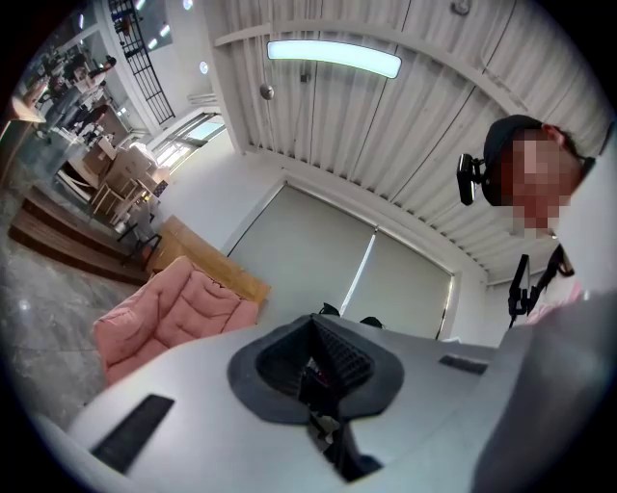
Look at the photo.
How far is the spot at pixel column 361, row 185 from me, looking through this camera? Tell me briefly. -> I'd estimate 6.4 ft.
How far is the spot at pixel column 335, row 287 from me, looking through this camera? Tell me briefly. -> I'd estimate 5.6 ft.
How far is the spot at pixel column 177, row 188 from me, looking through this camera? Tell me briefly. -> I'd estimate 6.1 ft.
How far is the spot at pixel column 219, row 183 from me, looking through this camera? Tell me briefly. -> I'd estimate 6.4 ft.
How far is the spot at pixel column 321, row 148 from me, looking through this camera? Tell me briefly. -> I'd estimate 5.8 ft.
